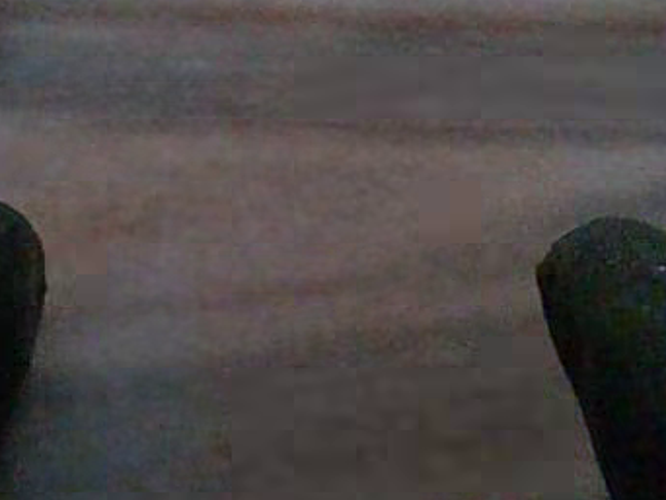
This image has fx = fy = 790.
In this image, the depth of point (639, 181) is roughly 146 mm.
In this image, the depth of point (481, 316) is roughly 118 mm.
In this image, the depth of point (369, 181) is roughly 129 mm.
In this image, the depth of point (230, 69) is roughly 139 mm.
